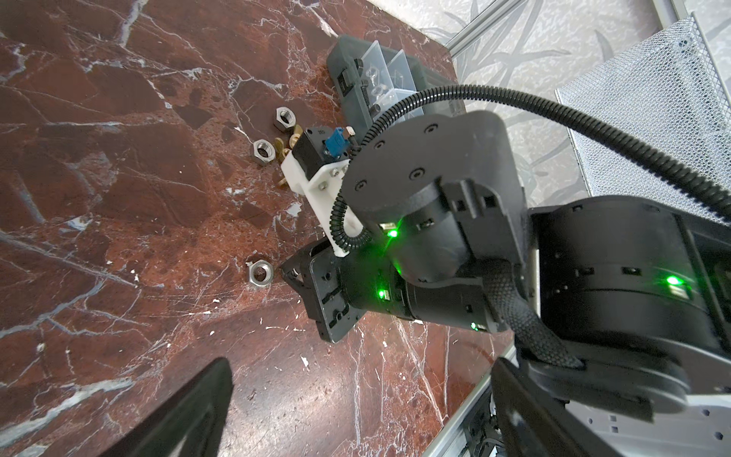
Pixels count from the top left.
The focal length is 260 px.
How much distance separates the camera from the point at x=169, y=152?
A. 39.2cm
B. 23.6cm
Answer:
B
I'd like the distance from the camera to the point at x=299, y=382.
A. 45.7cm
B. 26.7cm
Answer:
B
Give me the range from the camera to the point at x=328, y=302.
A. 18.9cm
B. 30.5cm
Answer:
A
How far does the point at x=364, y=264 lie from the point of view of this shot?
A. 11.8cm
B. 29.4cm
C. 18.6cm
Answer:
C
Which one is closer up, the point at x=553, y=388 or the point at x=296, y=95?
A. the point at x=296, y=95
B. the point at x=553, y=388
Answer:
B
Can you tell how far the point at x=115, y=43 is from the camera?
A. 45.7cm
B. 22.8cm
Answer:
B
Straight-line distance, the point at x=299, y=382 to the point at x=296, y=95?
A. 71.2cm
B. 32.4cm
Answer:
B
